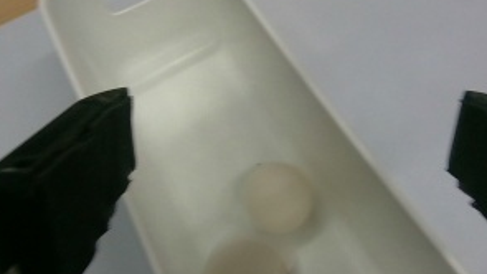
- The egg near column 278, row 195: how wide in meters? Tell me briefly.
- It's about 0.044 meters across.
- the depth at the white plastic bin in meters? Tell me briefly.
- It's 0.264 meters away.
